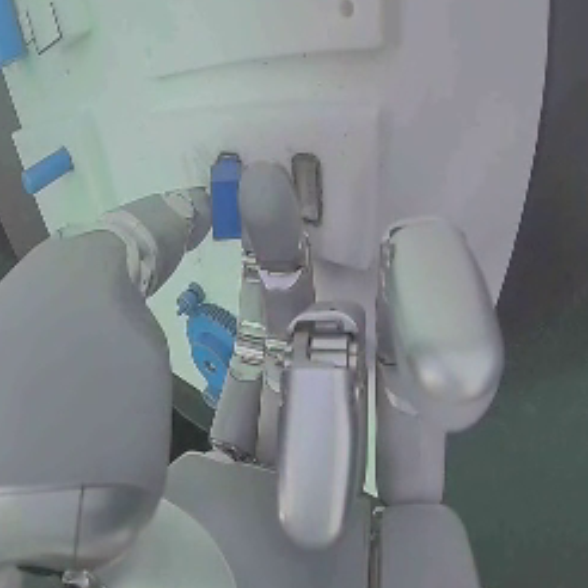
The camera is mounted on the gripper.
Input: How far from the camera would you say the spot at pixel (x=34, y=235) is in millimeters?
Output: 346
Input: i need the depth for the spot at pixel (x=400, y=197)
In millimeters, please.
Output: 117
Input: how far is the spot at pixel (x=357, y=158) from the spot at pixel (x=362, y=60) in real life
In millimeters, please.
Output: 26
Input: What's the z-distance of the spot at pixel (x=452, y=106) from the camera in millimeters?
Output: 93
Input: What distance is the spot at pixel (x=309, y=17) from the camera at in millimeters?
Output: 91
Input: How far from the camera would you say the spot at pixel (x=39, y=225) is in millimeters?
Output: 317
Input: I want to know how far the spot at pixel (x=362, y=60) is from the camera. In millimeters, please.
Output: 98
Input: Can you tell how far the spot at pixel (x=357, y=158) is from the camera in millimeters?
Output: 109
